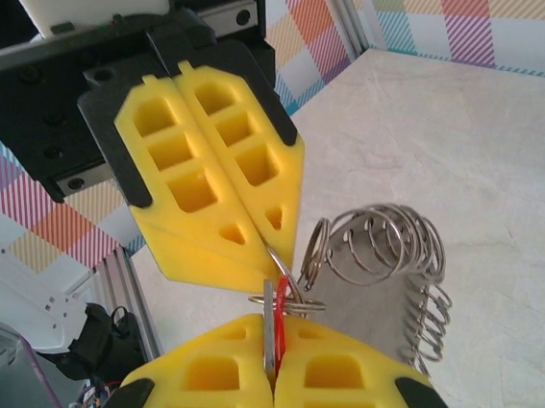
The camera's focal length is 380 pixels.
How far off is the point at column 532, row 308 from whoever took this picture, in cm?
38.3 cm
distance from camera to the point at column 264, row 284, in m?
0.089 m
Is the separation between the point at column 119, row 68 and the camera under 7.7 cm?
No
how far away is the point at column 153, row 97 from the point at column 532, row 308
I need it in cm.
42.7 cm
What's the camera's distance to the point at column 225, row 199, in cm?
9.8 cm
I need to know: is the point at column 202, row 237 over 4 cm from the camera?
Yes
